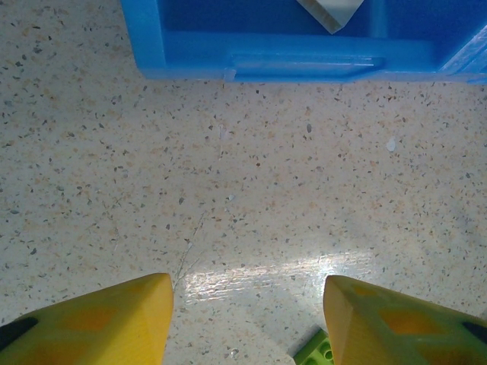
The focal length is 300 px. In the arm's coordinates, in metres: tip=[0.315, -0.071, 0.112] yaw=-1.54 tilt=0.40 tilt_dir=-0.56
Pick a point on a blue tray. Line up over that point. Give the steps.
Blue tray: at (227, 39)
Going straight down, the gripper lands at: (213, 213)
Error right in the picture ≈ 0.002 m
Error up in the picture ≈ 0.089 m
Picture right, in the arm's axes = (cos(yaw), sin(yaw)) = (cos(-1.54), sin(-1.54)) = (0.031, -1.000)
Picture up, in the arm's axes = (-sin(yaw), cos(yaw)) = (1.000, 0.031)
Move = error right × picture right + error up × picture up = 0.002 × (0.031, -1.000) + 0.089 × (1.000, 0.031) = (0.089, 0.001) m
New position = tip + move = (0.315, -0.071) + (0.089, 0.001) = (0.404, -0.070) m
Distance to move = √(0.089² + 0.001²) = 0.089 m
Already lined up (within 0.02 m)? 0.089 ≥ 0.02, so no
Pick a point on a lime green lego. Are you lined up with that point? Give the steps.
Lime green lego: at (315, 353)
Going straight down, the gripper lands at: (213, 213)
Error right in the picture ≈ 0.072 m
Error up in the picture ≈ -0.108 m
Picture right, in the arm's axes = (cos(yaw), sin(yaw)) = (cos(-1.54), sin(-1.54)) = (0.031, -1.000)
Picture up, in the arm's axes = (-sin(yaw), cos(yaw)) = (1.000, 0.031)
Move = error right × picture right + error up × picture up = 0.072 × (0.031, -1.000) + (-0.108) × (1.000, 0.031) = (-0.106, -0.075) m
New position = tip + move = (0.315, -0.071) + (-0.106, -0.075) = (0.209, -0.146) m
Distance to move = √((-0.106)² + (-0.075)²) = 0.130 m
Lined up (within 0.02 m)? 0.130 ≥ 0.02, so no
